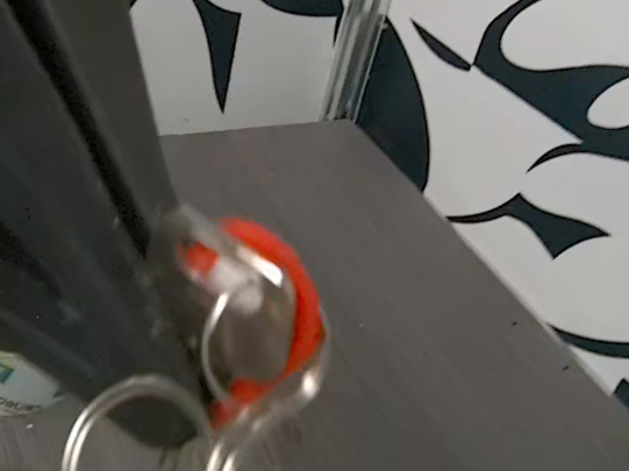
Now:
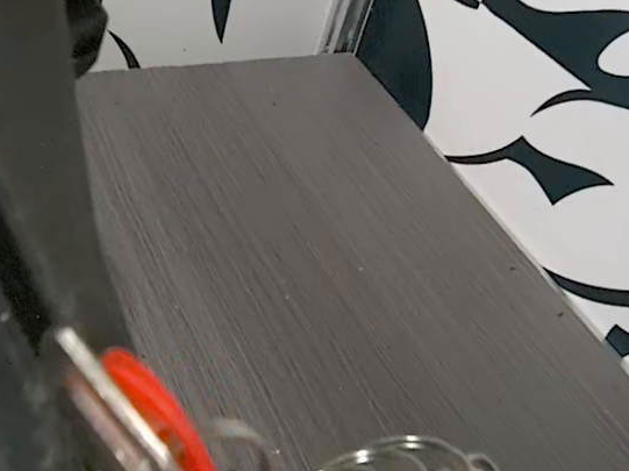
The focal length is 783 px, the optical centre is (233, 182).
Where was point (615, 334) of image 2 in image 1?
[623, 388]
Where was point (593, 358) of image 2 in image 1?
[603, 413]
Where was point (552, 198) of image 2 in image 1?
[553, 252]
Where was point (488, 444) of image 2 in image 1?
out of view
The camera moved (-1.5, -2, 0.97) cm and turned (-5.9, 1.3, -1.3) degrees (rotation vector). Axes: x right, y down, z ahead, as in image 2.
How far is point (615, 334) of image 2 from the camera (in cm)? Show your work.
Same point in image 1: (623, 388)
Lens distortion: small, but non-square pixels can throw off triangulation
Estimated depth ≈ 63.2 cm
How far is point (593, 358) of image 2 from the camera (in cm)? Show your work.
Same point in image 1: (603, 413)
Lens distortion: small, but non-square pixels can throw off triangulation
Estimated depth ≈ 59.2 cm
